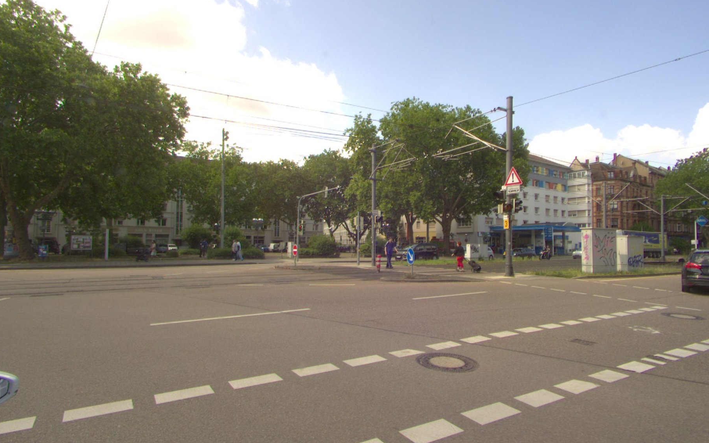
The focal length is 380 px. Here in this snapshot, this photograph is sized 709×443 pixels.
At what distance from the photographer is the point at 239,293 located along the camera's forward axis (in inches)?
413

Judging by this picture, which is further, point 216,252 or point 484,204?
point 484,204

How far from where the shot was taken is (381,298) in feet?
33.3

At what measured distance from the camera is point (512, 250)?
73852mm

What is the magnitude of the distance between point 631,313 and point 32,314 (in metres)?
12.7

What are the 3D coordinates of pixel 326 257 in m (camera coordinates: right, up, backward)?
(-2.94, -3.64, -40.37)

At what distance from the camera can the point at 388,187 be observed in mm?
49153

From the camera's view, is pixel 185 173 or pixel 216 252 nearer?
pixel 216 252

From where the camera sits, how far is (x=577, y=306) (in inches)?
381

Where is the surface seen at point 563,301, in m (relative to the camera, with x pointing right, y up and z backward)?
(5.68, -2.10, -10.36)

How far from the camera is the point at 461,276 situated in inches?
636

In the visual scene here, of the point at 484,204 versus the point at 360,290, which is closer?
the point at 360,290

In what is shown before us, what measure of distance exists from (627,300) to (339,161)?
63092 millimetres

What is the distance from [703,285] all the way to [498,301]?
24.4 ft

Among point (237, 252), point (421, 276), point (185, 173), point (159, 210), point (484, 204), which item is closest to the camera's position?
point (421, 276)

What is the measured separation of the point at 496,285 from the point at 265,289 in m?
7.97

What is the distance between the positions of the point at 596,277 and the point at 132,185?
103ft

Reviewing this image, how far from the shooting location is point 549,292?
12145 mm

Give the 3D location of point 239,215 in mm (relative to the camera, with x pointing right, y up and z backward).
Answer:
(-17888, 937, -59864)

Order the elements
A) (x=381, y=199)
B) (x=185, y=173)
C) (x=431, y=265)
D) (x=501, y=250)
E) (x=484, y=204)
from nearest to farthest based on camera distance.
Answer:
1. (x=431, y=265)
2. (x=484, y=204)
3. (x=381, y=199)
4. (x=185, y=173)
5. (x=501, y=250)

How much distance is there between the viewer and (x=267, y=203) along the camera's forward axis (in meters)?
68.4

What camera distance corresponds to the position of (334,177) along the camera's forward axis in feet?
226

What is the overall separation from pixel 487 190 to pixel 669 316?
38.5 metres
